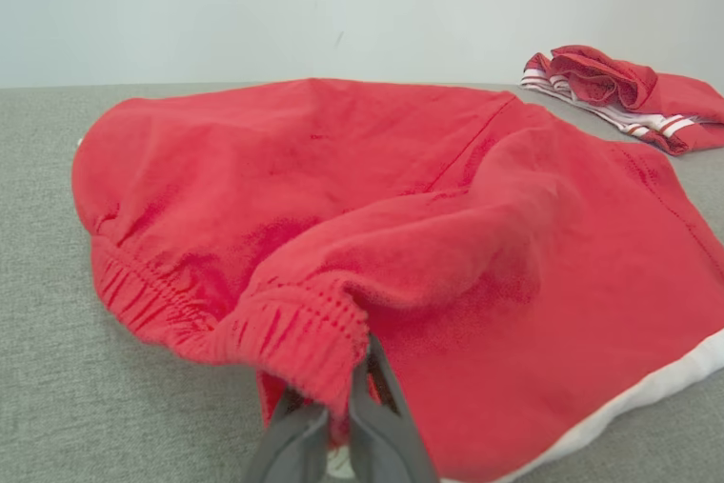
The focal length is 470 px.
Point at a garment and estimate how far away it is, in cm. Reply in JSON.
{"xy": [309, 210], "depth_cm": 17.0}
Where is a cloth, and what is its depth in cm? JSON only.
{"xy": [664, 107], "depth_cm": 37.5}
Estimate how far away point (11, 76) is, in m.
0.448
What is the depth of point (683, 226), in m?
0.254
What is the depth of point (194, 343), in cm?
12.9
